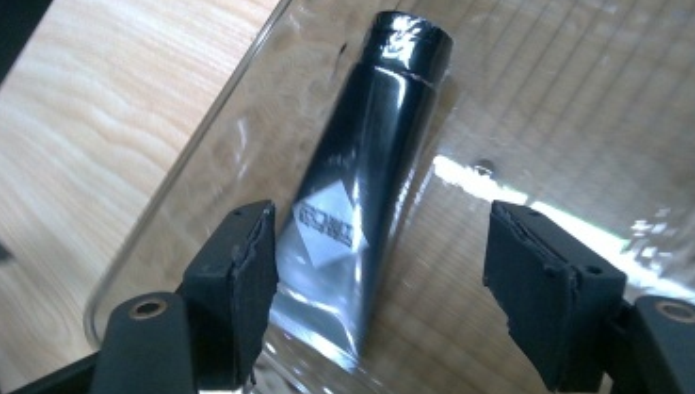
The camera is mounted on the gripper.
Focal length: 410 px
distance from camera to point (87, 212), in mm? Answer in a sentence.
Point (87, 212) lies at roughly 250 millimetres from the camera.
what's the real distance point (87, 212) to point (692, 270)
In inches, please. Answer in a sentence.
Point (87, 212) and point (692, 270) are 12.0 inches apart.
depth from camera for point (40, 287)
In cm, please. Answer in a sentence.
Point (40, 287) is at a depth of 25.1 centimetres.
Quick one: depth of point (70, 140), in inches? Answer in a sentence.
Point (70, 140) has a depth from the camera of 10.5 inches.
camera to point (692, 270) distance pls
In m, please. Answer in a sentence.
The camera sees point (692, 270) at a depth of 0.149 metres.
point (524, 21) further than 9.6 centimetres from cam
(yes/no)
yes
